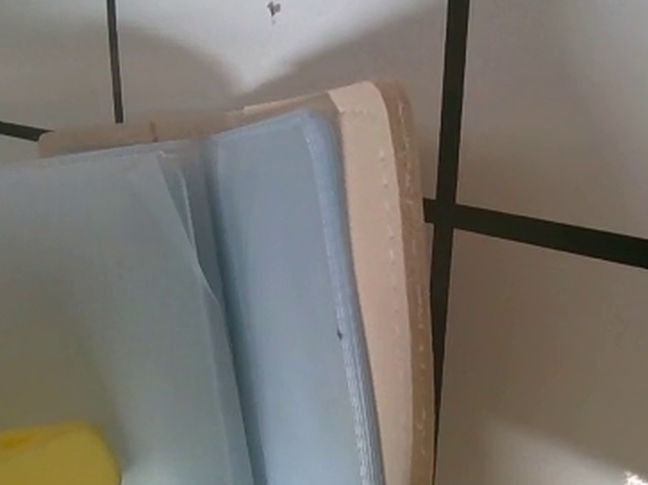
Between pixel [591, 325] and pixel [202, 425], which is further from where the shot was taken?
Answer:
That's pixel [202, 425].
